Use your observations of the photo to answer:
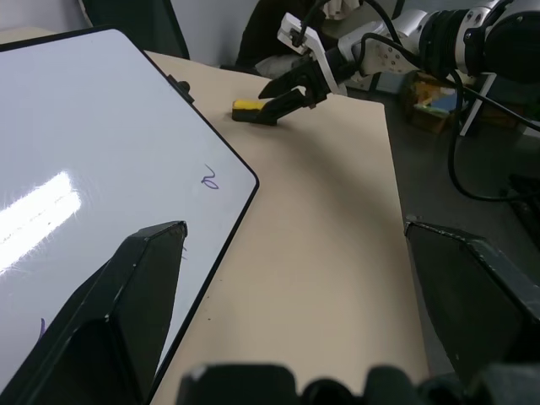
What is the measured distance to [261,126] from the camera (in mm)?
514

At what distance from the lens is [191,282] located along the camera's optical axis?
0.25m

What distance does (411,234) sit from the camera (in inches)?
4.01

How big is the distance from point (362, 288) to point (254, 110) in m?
0.32

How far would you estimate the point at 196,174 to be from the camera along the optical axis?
314mm

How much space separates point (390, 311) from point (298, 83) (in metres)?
0.32

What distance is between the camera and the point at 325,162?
45.1 cm

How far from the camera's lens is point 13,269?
164 mm

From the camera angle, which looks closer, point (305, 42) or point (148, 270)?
point (148, 270)

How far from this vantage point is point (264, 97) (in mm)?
518

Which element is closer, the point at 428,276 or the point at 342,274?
the point at 428,276

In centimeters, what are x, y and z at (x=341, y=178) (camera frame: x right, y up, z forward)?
(9.1, 3.3, 42.6)

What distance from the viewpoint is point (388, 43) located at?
1.233 ft

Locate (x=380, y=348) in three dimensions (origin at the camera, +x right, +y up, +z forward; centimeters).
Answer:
(8.2, -10.8, 24.5)

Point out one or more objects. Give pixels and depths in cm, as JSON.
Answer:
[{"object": "eraser", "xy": [246, 105], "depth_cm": 51.0}]

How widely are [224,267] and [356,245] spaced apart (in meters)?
0.13

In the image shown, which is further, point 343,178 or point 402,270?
point 343,178

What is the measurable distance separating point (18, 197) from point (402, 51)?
0.38 metres
